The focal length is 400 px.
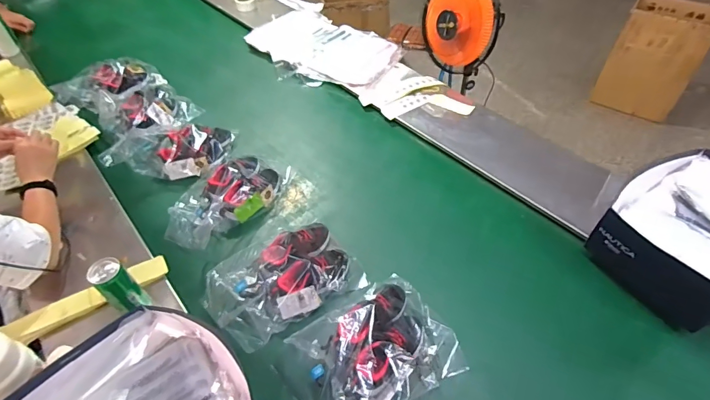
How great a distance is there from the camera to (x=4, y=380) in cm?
63.9

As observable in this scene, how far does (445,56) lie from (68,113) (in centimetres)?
122.2

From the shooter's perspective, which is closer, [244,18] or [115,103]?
[115,103]

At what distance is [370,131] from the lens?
3.914 ft

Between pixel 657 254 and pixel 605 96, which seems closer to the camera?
pixel 657 254

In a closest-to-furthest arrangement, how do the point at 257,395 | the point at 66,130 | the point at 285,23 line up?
1. the point at 257,395
2. the point at 66,130
3. the point at 285,23

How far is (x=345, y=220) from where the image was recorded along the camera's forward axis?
1005 millimetres

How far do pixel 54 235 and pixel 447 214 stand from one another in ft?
2.892

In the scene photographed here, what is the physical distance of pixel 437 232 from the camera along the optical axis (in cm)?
98.9

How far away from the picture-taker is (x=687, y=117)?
88.18 inches

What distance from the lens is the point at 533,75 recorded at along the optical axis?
251.7cm

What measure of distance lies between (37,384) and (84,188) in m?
0.678

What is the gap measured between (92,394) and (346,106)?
96.4cm

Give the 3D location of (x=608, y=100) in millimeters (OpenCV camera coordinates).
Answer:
(1407, -552, 2198)

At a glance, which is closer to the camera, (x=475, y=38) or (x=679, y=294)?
(x=679, y=294)

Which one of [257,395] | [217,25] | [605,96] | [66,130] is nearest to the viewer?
[257,395]

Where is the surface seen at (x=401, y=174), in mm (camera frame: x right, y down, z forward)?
(128, -70, 1087)

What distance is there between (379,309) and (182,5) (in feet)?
5.591

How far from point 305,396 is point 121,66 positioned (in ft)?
3.858

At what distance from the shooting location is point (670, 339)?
77.4 cm

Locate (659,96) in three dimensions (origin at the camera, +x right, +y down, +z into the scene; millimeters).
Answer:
(1580, -537, 2055)

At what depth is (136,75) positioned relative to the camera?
1.299 metres

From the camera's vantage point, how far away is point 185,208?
964mm
